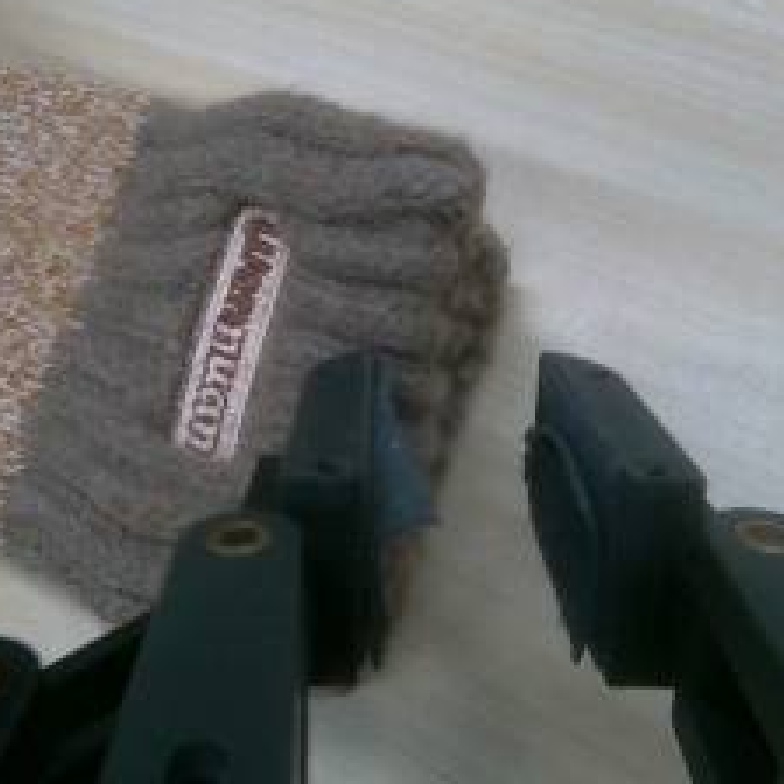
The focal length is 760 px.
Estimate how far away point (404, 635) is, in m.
0.141
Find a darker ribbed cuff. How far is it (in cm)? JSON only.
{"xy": [330, 222], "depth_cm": 11.6}
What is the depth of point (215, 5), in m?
0.183
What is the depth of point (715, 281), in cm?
13.8
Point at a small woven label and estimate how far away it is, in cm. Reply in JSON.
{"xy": [232, 327], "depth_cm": 11.6}
